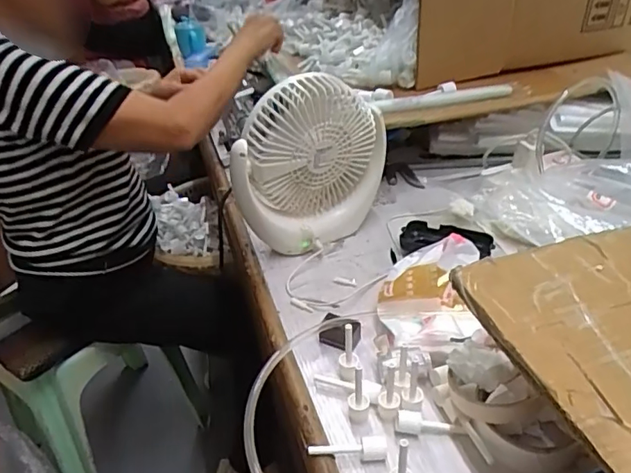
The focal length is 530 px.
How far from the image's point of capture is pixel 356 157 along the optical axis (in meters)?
0.67

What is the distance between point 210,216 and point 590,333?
77.0 centimetres

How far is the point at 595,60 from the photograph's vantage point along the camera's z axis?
0.89m

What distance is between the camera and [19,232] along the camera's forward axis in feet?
2.77

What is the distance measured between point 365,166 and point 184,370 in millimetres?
793

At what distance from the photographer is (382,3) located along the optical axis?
1.15 meters

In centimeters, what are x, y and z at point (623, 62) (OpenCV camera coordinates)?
(52.3, -29.5, 89.2)

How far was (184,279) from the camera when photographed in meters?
0.99

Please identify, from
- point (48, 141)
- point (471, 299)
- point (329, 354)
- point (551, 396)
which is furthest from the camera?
point (48, 141)

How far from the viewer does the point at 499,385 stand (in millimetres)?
442

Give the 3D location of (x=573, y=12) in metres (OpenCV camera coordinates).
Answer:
(0.419, -0.364, 0.854)

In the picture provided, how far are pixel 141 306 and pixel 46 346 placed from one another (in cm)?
16.9

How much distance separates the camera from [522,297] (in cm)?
39.9

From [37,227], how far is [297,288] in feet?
1.57

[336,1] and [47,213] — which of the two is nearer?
[47,213]

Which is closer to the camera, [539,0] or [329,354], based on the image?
[329,354]

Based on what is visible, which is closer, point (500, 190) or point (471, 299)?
point (471, 299)

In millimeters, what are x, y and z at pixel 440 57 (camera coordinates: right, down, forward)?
(195, -279, 819)

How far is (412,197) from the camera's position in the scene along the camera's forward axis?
80.6cm

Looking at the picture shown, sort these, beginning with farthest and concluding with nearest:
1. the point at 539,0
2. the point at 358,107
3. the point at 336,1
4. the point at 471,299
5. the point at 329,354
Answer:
the point at 336,1 > the point at 539,0 > the point at 358,107 > the point at 329,354 > the point at 471,299

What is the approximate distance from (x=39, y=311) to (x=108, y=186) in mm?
295

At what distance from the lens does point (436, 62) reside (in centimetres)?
82.0

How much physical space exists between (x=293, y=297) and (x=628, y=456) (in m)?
0.38
